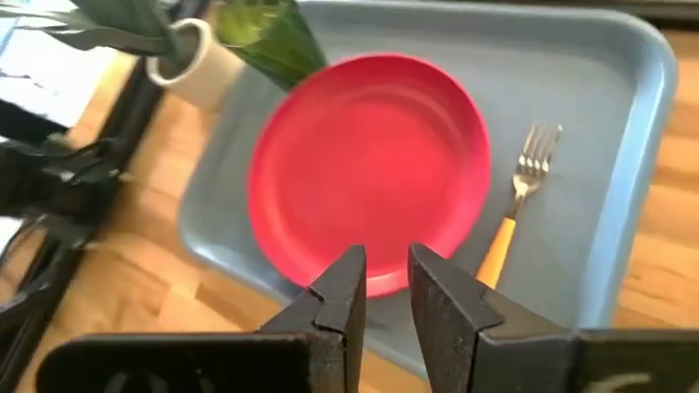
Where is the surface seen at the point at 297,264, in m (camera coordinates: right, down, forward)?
(-0.059, 0.067, 0.355)

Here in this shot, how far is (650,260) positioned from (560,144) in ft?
0.381

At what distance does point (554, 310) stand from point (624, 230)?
82 mm

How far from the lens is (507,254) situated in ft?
1.021

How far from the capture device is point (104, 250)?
500 millimetres

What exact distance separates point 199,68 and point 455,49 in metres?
0.300

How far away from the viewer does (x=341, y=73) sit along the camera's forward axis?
393 mm

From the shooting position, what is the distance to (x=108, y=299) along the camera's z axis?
0.470m

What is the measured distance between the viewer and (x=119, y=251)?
0.488m

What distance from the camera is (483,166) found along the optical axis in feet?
1.008

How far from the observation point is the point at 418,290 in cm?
9.2

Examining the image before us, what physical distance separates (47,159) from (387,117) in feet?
1.495

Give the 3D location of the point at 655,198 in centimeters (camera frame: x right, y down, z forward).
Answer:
(24.2, 0.0, 28.5)

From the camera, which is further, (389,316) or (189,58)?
(189,58)

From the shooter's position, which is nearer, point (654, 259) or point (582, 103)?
point (654, 259)

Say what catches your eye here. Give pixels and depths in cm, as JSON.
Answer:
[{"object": "plate", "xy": [371, 164], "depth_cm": 37.6}]

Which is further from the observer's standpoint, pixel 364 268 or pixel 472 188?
pixel 472 188

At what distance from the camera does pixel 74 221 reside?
1.601ft
